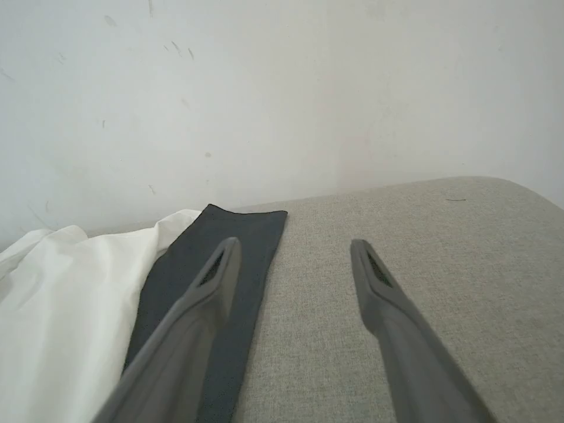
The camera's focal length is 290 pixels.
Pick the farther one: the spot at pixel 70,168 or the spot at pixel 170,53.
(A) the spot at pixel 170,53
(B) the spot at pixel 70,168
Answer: B
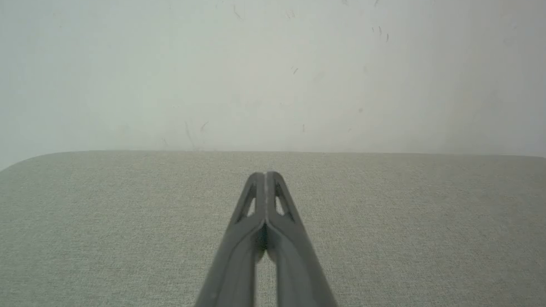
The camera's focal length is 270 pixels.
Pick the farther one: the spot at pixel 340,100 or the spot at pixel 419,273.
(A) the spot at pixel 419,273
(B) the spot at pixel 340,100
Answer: B
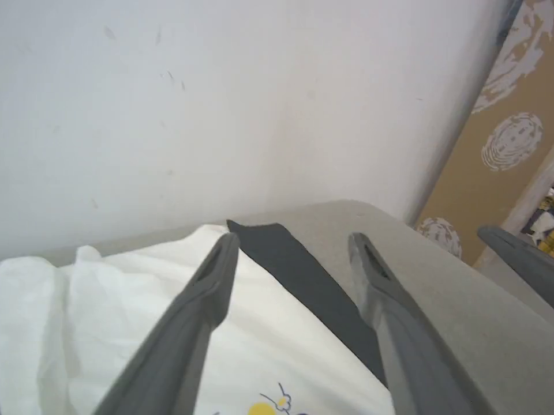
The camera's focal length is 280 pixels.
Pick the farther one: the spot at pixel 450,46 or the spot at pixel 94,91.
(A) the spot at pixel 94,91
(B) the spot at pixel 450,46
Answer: B
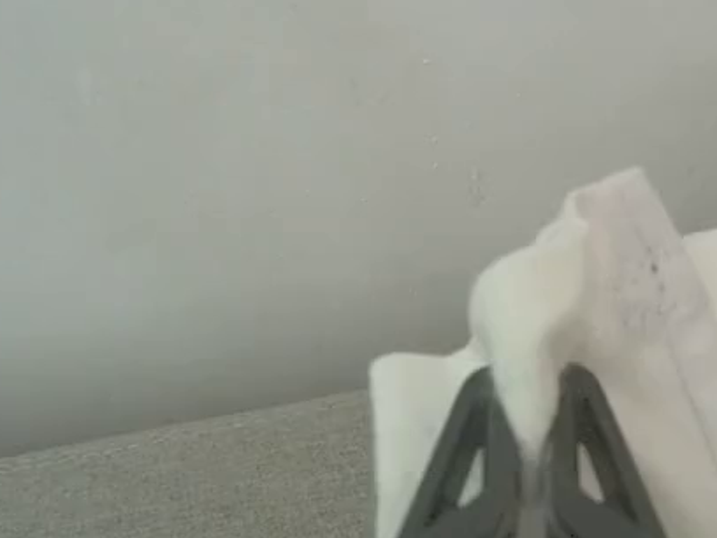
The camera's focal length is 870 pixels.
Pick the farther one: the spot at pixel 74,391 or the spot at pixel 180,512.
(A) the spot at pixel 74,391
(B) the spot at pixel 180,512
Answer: A
